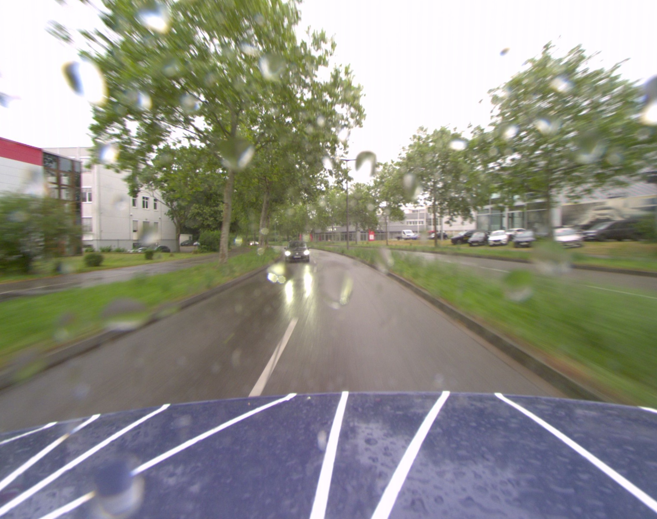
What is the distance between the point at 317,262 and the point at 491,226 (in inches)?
1230

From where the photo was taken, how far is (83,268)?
18277 mm

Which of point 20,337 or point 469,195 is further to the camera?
point 469,195

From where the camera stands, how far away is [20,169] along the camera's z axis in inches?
935

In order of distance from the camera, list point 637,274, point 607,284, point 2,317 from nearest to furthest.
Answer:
1. point 2,317
2. point 607,284
3. point 637,274

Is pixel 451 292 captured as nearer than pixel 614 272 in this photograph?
Yes

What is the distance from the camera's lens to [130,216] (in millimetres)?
46083

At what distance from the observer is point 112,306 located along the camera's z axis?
25.8ft

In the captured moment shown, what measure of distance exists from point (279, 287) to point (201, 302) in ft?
9.31

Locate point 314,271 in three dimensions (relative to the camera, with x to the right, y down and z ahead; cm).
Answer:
(-65, 63, 1600)

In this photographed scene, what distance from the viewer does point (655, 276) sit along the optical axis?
910 cm

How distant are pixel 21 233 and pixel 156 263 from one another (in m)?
8.79

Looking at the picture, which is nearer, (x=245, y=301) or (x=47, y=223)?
(x=245, y=301)

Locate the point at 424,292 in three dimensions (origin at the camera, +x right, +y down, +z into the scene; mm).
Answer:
(2569, 869, 7815)

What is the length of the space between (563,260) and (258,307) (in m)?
14.0

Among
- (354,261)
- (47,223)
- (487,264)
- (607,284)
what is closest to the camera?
(607,284)

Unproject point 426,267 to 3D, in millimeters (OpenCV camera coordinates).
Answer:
(3625, 264, 10756)

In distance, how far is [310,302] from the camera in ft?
26.8

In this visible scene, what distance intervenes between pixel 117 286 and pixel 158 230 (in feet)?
153

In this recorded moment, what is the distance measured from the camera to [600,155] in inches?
454

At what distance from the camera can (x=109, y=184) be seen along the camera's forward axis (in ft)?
138

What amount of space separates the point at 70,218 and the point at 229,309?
12323mm

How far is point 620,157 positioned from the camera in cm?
1159
